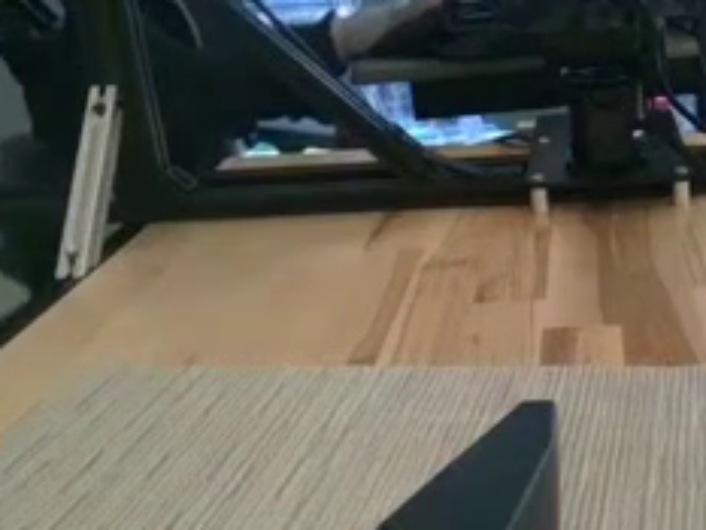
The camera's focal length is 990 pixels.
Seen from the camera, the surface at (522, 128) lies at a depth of 0.926 m.
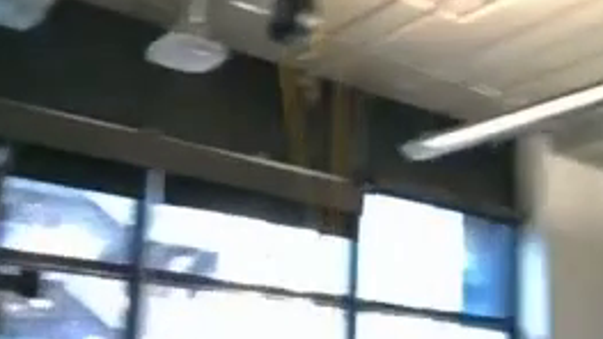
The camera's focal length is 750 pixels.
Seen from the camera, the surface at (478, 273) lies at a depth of 5.055 m.
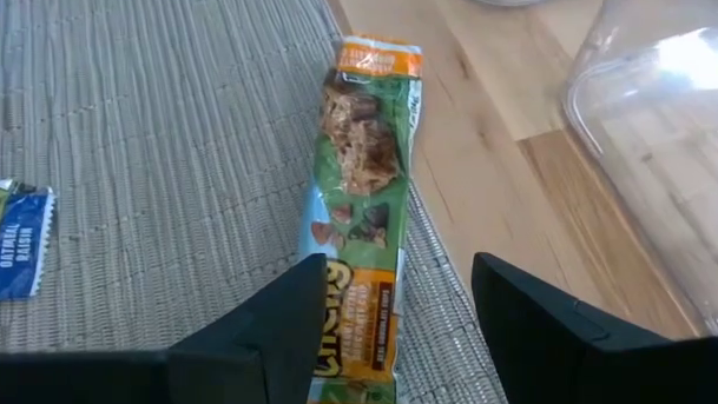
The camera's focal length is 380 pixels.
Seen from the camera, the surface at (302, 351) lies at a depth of 0.081 m.
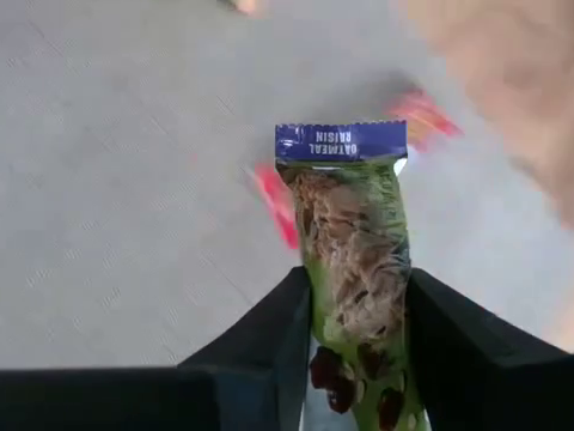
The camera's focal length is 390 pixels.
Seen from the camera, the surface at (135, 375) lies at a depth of 0.037 m.
